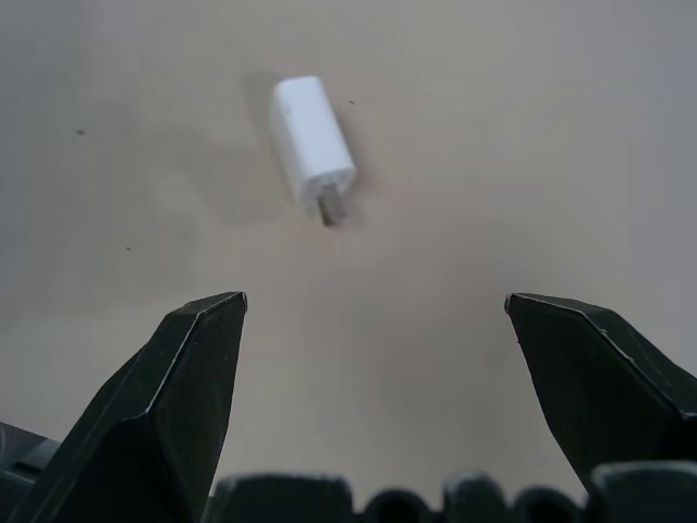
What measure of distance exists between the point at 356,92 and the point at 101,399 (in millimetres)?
196

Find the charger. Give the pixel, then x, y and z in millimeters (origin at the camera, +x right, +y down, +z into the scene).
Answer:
[313,143], at (-12, -47, 172)

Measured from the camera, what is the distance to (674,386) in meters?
0.060

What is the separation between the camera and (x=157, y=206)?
18.5 cm

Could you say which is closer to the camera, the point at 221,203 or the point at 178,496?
the point at 178,496

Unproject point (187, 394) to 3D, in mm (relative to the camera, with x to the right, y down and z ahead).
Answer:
(-24, 21, 67)

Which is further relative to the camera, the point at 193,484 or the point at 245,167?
the point at 245,167

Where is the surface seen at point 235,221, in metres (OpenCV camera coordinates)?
(-0.047, -0.017, 0.190)

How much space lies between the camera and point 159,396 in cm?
6.0

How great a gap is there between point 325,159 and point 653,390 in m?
0.135

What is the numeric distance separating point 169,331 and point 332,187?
0.386 ft

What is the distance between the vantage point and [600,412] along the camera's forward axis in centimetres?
7.0

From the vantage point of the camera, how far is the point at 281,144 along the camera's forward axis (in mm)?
189

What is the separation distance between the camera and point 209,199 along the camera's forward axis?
19.0 centimetres

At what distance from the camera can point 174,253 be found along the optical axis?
181 millimetres

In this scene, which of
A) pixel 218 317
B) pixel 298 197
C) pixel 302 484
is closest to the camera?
pixel 302 484

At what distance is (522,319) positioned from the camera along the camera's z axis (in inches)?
3.83

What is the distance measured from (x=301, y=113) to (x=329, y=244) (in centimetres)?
5.7
